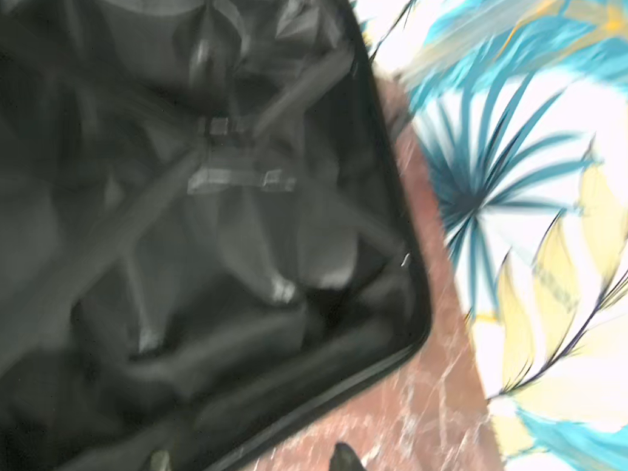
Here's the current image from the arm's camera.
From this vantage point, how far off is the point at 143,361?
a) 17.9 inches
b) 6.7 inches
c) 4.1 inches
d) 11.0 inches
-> d
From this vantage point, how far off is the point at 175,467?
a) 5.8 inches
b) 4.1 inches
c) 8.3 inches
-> c
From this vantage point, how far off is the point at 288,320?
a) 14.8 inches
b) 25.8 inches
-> a
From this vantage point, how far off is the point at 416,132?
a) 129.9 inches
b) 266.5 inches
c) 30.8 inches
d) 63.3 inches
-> c
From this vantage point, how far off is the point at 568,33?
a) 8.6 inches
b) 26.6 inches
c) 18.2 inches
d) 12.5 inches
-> b
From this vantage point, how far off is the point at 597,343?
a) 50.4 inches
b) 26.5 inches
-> b
